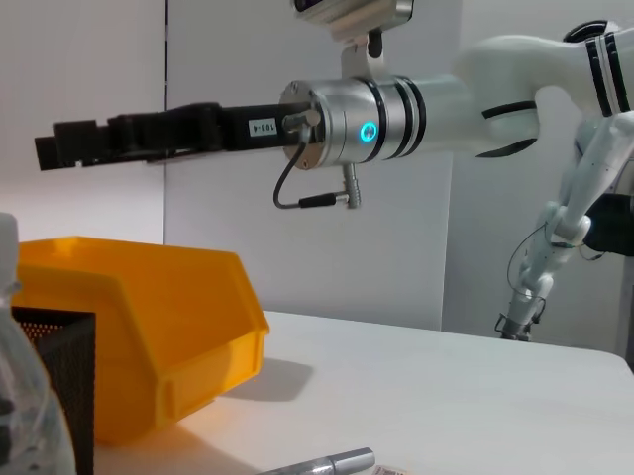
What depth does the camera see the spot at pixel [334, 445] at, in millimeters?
429
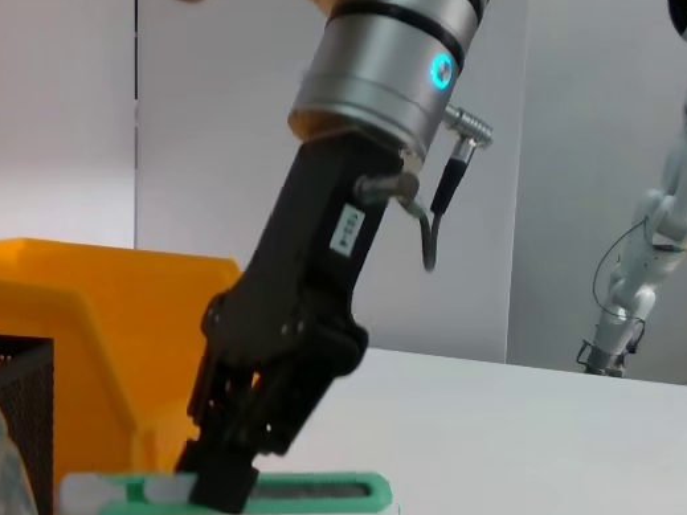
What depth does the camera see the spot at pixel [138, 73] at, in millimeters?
836
